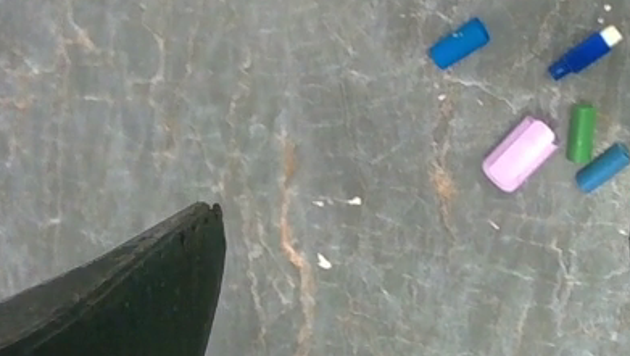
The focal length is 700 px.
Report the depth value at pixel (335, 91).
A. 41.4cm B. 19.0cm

A

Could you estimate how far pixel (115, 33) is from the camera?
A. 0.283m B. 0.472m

B

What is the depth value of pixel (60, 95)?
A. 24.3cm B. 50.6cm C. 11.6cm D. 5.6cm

B

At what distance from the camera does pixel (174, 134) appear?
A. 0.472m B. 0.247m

A

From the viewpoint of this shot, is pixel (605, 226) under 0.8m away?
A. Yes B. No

A

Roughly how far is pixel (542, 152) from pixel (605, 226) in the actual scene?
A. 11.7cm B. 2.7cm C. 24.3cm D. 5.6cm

D

